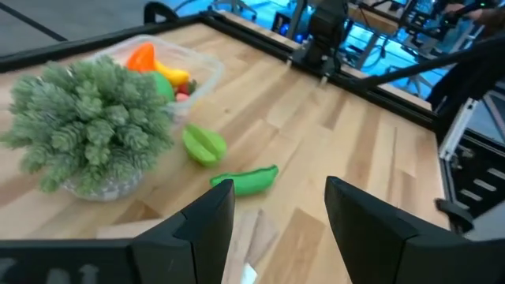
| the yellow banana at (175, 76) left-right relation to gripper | Left. |
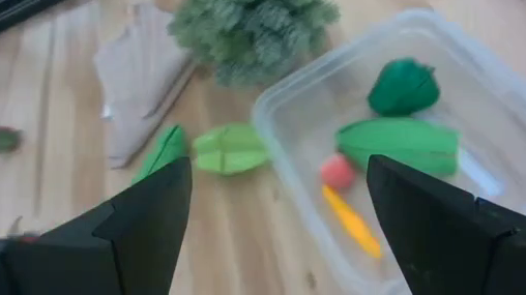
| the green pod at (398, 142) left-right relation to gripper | Right. |
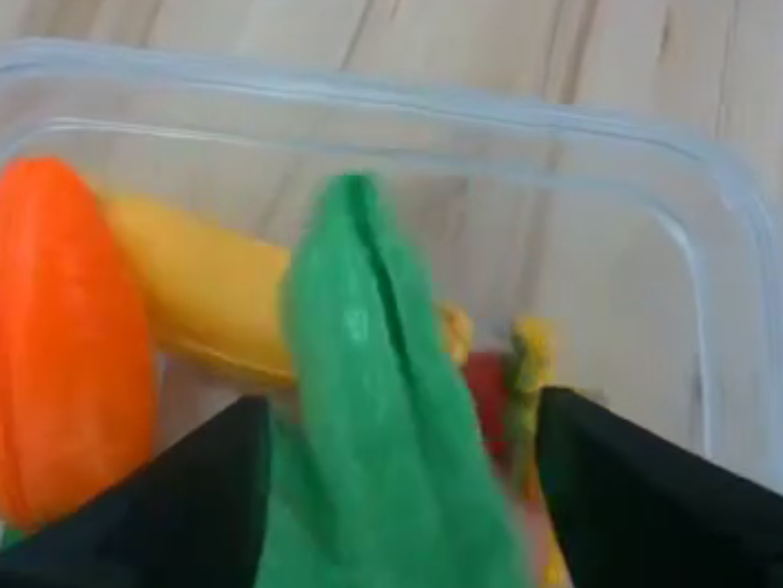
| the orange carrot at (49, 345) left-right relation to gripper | Left. |
